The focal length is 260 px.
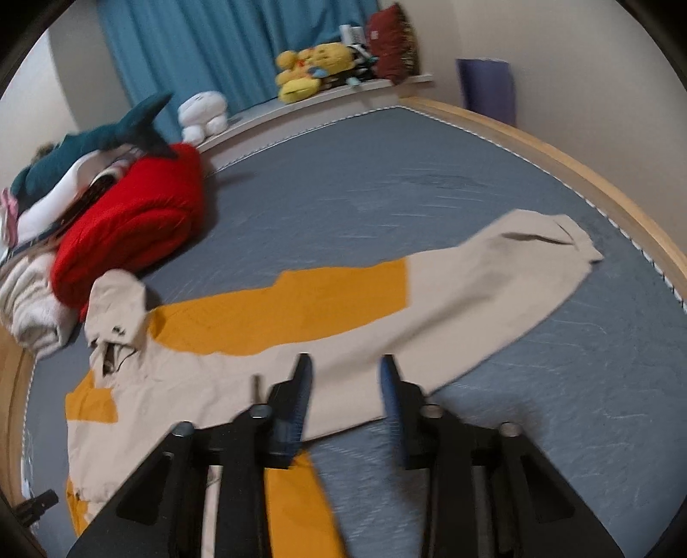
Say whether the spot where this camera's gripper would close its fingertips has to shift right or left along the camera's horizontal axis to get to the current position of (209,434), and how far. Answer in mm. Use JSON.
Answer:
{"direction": "left", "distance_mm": 45}

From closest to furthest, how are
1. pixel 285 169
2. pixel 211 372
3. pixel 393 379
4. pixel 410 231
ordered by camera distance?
pixel 393 379, pixel 211 372, pixel 410 231, pixel 285 169

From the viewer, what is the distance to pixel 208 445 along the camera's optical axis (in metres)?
0.064

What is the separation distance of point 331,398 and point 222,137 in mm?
993

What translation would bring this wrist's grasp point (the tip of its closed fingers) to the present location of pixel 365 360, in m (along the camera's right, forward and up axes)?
(0.020, 0.134, -0.035)

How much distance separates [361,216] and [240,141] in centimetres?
72.6

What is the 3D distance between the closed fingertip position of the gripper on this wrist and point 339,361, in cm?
14.0

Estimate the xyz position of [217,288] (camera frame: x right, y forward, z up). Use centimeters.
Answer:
(-22.6, 43.4, 0.3)

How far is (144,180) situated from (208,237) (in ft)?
0.781

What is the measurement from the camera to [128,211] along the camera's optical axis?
0.424 meters

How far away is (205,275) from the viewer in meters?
0.472

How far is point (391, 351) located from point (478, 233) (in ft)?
0.683

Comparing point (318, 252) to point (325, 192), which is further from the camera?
point (325, 192)

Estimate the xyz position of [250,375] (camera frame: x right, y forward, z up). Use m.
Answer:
(-0.111, 0.289, -0.101)

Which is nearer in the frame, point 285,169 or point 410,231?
point 410,231

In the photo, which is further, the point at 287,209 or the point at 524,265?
the point at 287,209

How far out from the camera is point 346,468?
213 mm

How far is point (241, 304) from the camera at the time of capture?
0.376 m

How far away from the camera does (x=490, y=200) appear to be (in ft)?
1.315

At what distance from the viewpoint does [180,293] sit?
1.511 feet

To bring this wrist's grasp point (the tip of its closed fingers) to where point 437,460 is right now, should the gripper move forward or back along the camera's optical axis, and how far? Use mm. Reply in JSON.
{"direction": "back", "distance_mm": 74}

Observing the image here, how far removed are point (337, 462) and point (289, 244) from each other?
0.356 m

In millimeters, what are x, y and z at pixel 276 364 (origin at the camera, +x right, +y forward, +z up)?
(-77, 283, -83)

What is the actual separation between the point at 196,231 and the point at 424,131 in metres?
0.689

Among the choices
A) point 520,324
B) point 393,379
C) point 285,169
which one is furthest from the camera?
point 285,169

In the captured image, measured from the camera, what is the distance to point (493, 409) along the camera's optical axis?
210 mm

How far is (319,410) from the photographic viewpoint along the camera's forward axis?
23.9 centimetres
